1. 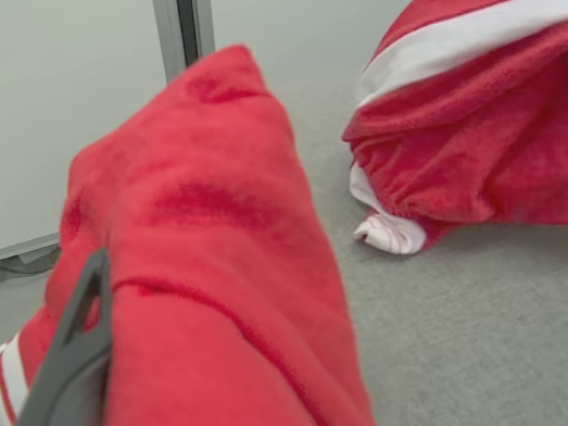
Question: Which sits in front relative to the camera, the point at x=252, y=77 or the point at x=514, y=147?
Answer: point at x=252, y=77

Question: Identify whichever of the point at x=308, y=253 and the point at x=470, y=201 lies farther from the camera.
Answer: point at x=470, y=201

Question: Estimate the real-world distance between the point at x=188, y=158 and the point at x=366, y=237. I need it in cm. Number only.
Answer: 22.0

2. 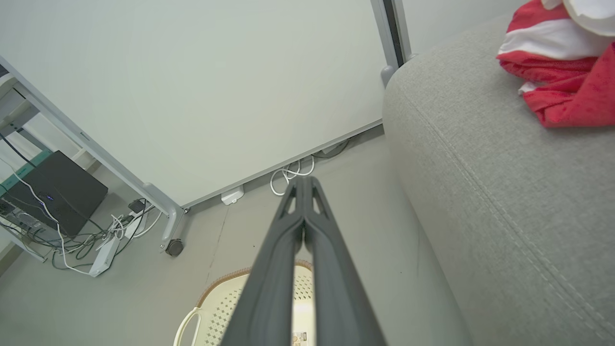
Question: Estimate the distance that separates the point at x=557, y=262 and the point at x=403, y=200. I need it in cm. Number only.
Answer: 49.5

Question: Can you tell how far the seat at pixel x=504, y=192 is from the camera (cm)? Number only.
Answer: 19.2

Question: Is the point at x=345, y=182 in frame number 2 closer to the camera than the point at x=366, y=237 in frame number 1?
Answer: no

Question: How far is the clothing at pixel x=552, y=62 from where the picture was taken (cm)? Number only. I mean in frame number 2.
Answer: 19.3

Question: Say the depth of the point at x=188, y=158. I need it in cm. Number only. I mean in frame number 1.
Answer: 9.8

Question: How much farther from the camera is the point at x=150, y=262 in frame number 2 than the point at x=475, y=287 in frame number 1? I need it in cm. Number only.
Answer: 68.3

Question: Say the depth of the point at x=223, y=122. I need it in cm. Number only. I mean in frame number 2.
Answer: 77.2

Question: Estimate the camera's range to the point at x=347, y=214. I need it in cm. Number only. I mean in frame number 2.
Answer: 68.4

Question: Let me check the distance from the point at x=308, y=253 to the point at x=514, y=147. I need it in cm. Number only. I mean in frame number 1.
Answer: 19.3

